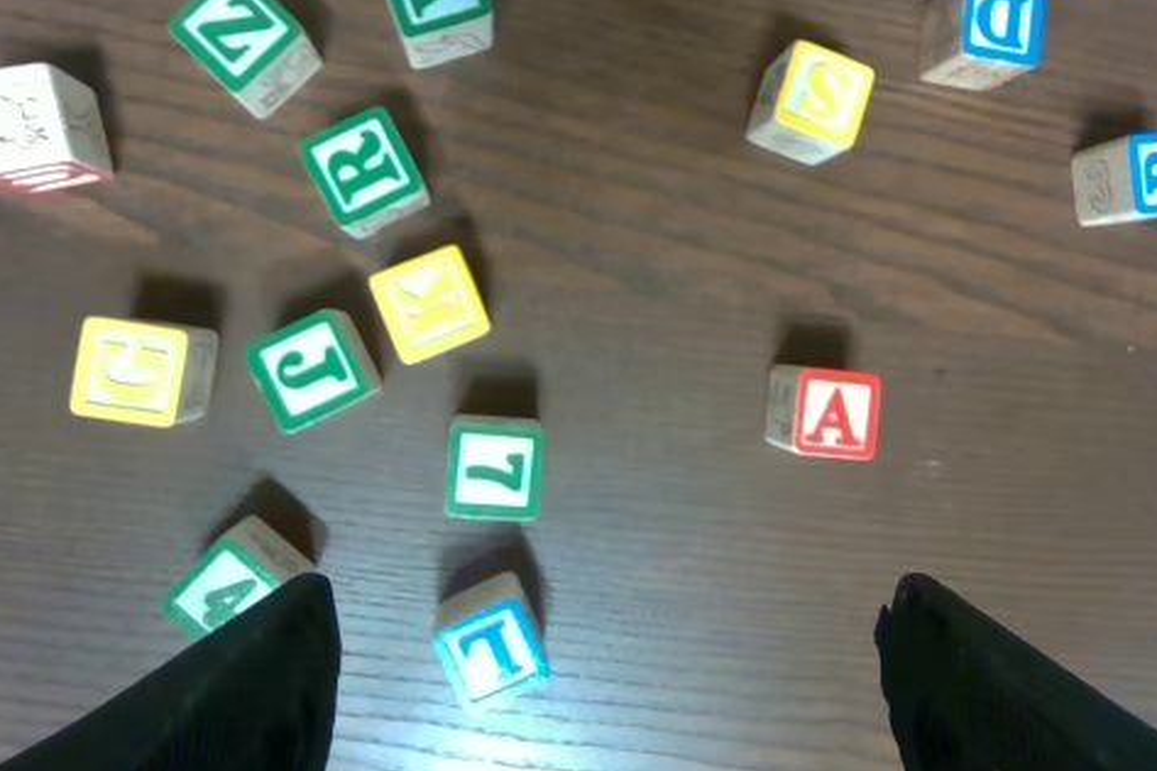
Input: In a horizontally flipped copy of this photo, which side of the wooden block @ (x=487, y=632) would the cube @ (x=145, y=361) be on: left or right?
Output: right
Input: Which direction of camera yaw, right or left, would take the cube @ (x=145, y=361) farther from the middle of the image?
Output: right
